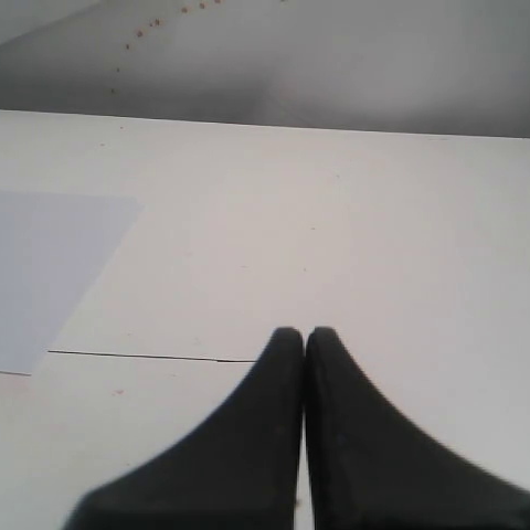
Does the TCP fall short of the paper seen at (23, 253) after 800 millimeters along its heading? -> no
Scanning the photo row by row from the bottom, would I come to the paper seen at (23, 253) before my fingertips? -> No.
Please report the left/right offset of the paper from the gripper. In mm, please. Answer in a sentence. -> The side-to-side move that centers the gripper on the paper is 215 millimeters to the left.
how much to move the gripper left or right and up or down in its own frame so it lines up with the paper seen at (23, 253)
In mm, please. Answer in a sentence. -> To line the gripper up with the paper seen at (23, 253) in its own frame, it should move 215 millimeters to the left and 87 millimeters down.
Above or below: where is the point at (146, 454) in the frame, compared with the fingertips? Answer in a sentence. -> The point at (146, 454) appears below the fingertips in the frame.
